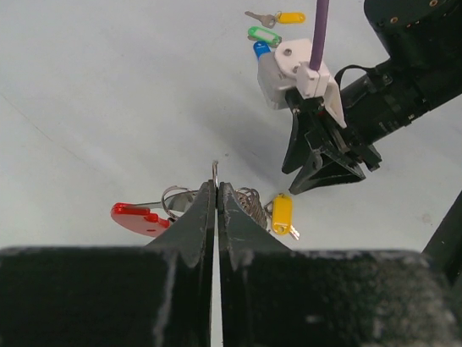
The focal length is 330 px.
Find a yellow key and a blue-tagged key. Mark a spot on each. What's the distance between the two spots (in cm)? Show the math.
Yellow key: pixel (297, 17), depth ≈ 53.5 cm
Blue-tagged key: pixel (261, 46), depth ≈ 50.4 cm
Gap in the image plane ≈ 8.4 cm
Depth gap = 53.5 - 50.4 = 3.1 cm
Distance = √(gap in the image plane² + depth gap²) = √(8.4² + 3.1²) = 9.0 cm
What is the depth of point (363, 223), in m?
0.396
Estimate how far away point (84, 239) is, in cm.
37.0
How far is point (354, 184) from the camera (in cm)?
41.8
